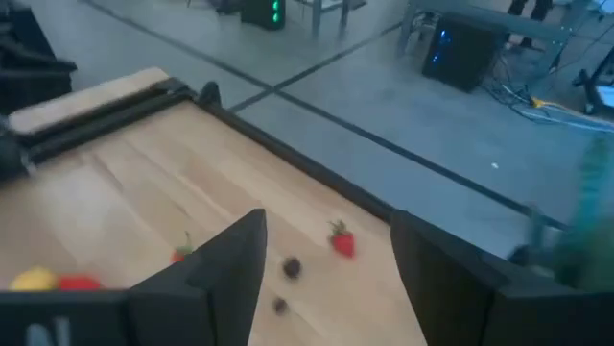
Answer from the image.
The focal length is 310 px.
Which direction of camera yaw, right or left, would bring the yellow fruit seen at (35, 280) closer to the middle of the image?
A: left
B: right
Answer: A: left
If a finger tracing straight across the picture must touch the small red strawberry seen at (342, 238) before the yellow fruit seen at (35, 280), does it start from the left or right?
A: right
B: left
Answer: A: right
